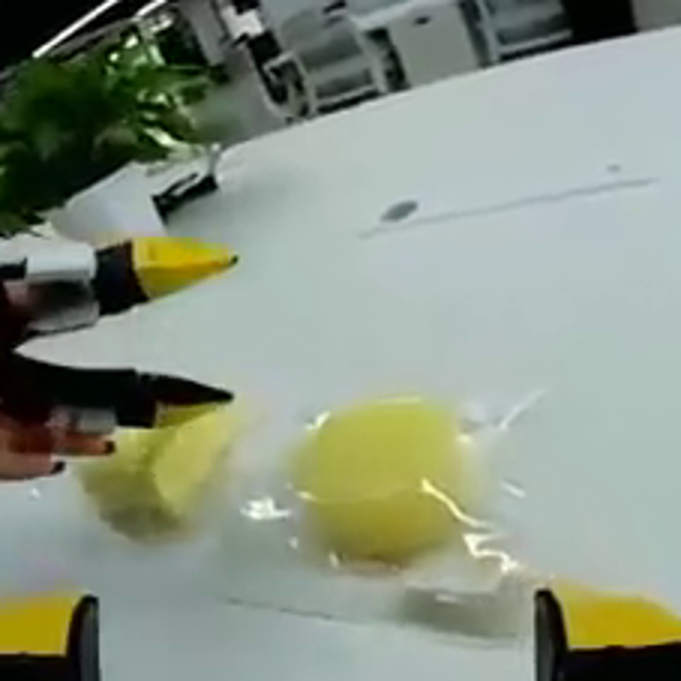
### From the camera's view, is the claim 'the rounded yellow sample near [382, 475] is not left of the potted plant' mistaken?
No.

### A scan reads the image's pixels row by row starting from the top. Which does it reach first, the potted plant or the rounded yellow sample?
The potted plant.

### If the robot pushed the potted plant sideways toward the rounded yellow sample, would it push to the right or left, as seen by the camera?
Right.

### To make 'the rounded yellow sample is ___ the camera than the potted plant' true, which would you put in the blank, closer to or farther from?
Closer to.

